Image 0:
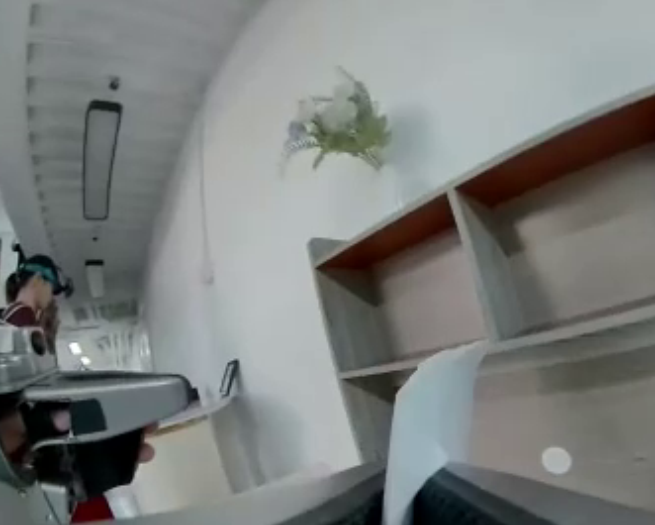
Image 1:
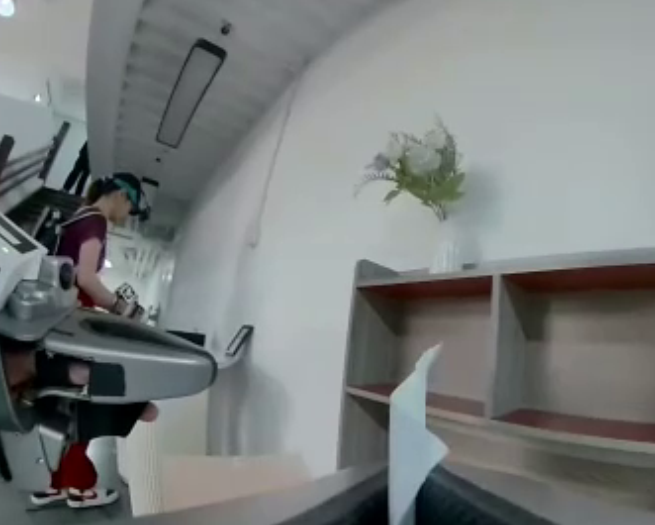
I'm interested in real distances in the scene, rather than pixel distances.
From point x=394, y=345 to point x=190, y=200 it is 179 inches.
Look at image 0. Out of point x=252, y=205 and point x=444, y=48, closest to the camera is point x=444, y=48.
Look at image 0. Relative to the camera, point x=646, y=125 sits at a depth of 9 inches.
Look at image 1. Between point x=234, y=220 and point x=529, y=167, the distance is 75 inches.
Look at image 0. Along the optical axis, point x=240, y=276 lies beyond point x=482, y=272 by 36 inches.
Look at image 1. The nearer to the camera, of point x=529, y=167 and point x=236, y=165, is point x=529, y=167.
